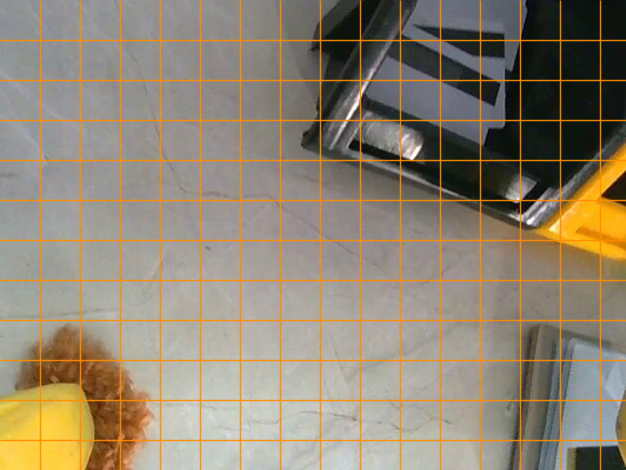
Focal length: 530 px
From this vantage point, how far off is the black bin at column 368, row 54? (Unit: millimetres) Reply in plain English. From where the picture was taken, the black bin at column 368, row 54 is about 175 mm away.
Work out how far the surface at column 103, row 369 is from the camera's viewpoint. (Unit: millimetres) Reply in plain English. Along the camera's viewing axis, the surface at column 103, row 369 is 180 mm out.
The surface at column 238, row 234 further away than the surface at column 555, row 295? no
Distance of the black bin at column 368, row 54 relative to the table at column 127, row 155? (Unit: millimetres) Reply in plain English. The distance of the table at column 127, row 155 from the black bin at column 368, row 54 is about 98 mm.
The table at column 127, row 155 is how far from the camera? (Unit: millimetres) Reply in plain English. The depth of the table at column 127, row 155 is 203 mm.
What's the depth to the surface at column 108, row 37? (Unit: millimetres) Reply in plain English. The camera's distance to the surface at column 108, row 37 comes out to 202 mm.
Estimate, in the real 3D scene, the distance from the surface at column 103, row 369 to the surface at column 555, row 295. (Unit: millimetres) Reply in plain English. The surface at column 555, row 295 lies at a distance from the surface at column 103, row 369 of about 226 mm.
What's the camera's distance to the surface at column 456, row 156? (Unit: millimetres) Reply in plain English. Along the camera's viewing axis, the surface at column 456, row 156 is 212 mm out.
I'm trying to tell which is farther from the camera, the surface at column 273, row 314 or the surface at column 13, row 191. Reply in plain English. As for the surface at column 273, row 314 and the surface at column 13, row 191, the farther away is the surface at column 273, row 314.
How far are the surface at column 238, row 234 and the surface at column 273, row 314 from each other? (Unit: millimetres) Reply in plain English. The distance from the surface at column 238, row 234 to the surface at column 273, row 314 is 36 mm.
